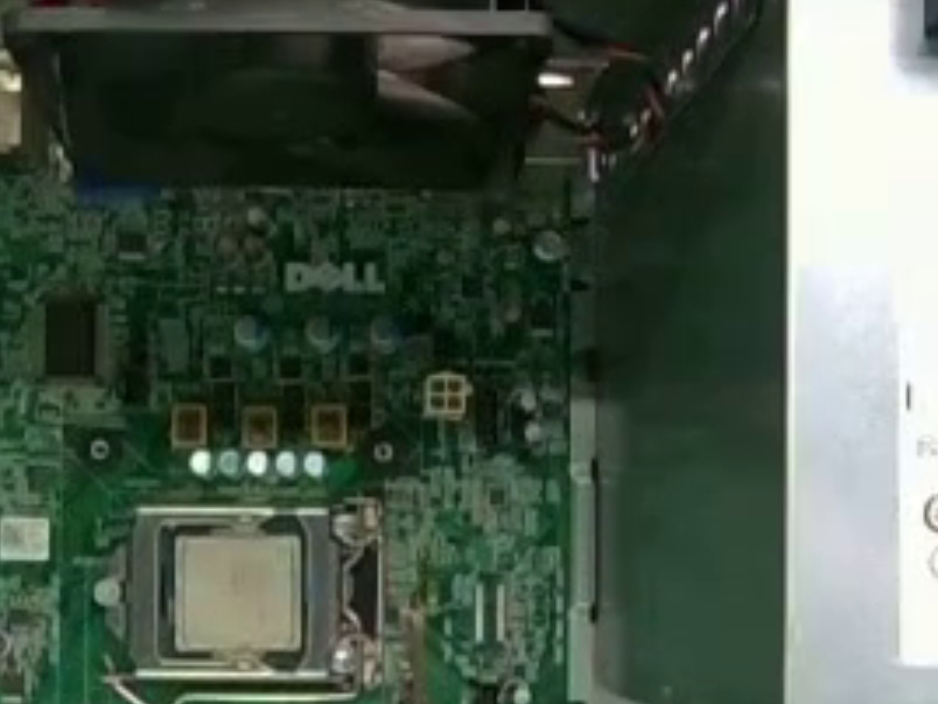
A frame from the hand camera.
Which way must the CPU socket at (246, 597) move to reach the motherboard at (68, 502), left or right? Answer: Left.
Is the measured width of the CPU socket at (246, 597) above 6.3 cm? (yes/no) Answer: No.
